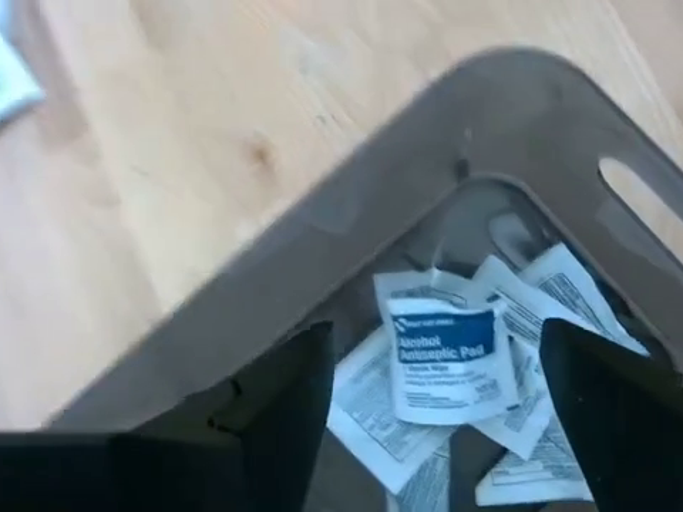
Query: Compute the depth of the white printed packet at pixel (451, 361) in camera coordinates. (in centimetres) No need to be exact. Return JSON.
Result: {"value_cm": 16}
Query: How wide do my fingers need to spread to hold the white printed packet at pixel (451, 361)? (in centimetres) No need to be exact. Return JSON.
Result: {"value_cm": 4}
